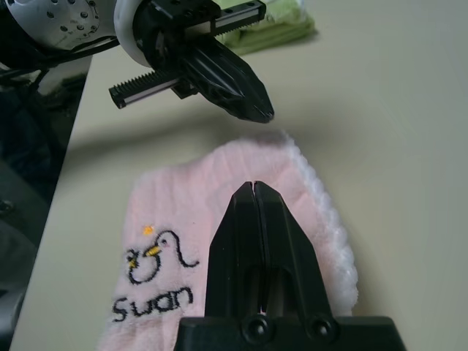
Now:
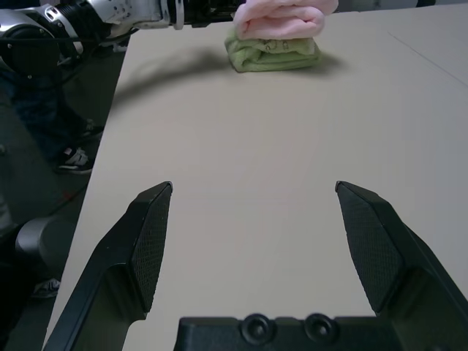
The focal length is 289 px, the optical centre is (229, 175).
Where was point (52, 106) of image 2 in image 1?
[45, 152]
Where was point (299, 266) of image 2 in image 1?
hidden
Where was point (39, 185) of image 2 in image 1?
hidden
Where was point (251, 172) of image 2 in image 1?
hidden
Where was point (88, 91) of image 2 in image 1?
hidden
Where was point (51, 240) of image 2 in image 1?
hidden
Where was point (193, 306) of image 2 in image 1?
out of view
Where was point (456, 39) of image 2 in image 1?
out of view
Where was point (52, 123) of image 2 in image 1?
[49, 169]
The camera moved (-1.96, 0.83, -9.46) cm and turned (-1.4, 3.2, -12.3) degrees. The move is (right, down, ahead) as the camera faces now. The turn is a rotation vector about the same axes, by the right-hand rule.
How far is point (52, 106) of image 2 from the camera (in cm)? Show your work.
In image 1: (45, 152)
Lens distortion: small
Corrected for the turn = (45, 152) rotated by (1.4, -3.2, 12.3) degrees = (31, 102)
Shift in x = 31 - 52 = -21 px
Pixels from centre = 31 - 229 = -198 px
Depth = (focal length * move right - pixels from centre * move ahead) / shift = (289 * (-1.96) - (-198) * (-9.46)) / (-21) = (-566.44 - 1873.08) / (-21) = -2439.52 / (-21) = 116.2 cm
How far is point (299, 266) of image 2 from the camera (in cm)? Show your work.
In image 1: hidden, so can't triangulate
Depth ~ 24.0 cm
